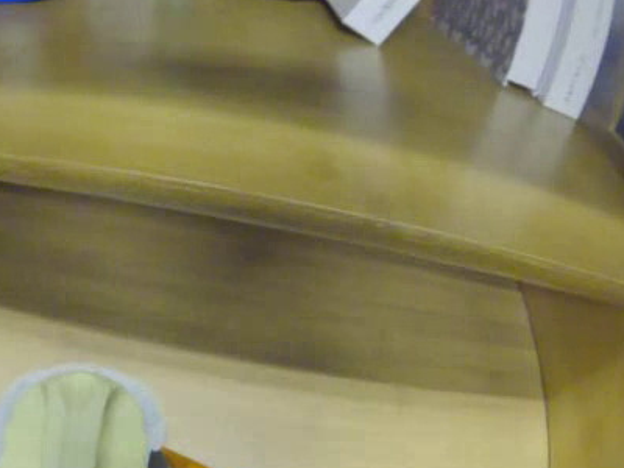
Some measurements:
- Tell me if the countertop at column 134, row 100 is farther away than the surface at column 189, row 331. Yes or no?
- no
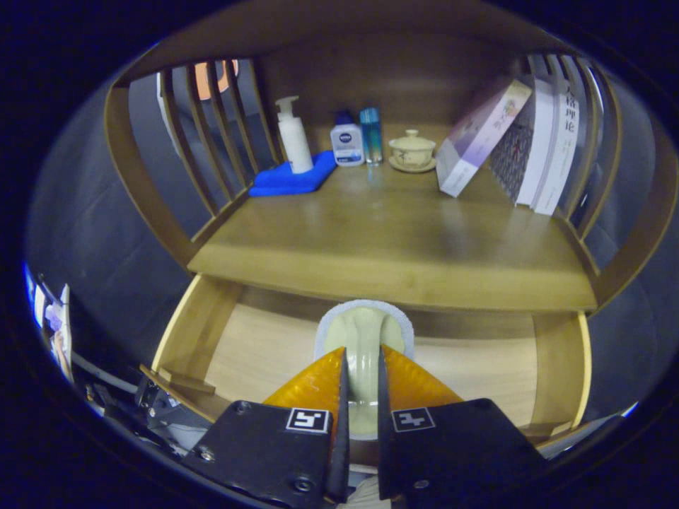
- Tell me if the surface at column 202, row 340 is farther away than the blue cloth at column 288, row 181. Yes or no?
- no
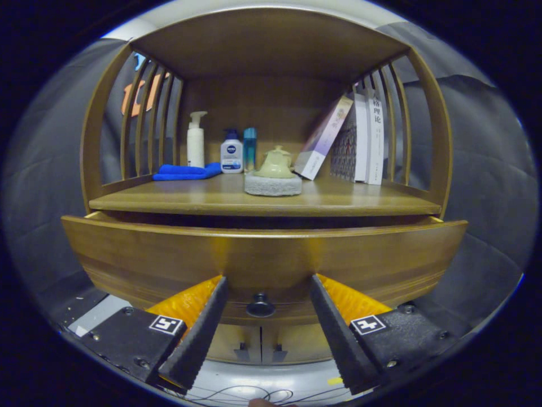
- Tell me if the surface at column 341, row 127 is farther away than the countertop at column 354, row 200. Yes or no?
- yes
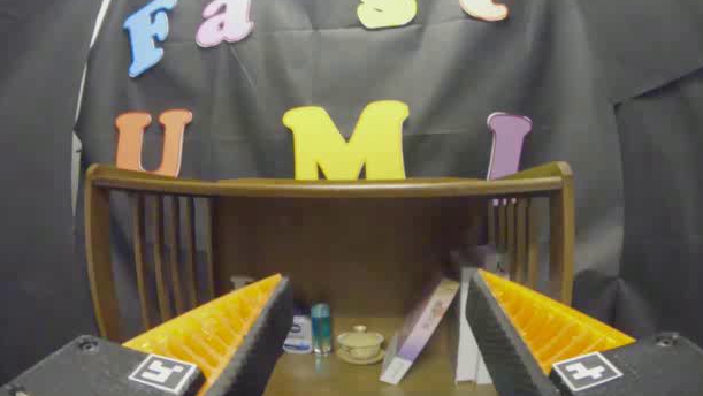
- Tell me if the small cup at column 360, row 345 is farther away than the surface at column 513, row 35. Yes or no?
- no
